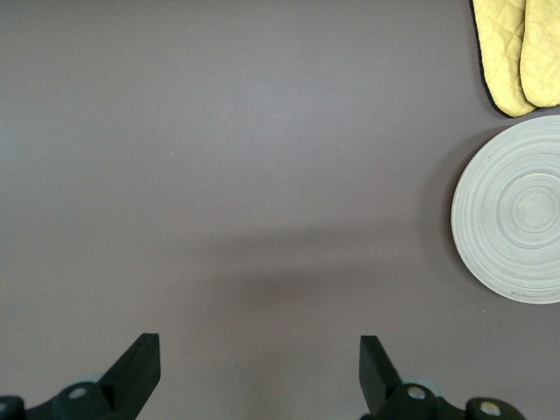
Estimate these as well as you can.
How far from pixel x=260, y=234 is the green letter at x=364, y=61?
The camera can't see the green letter from here.
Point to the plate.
x=512, y=210
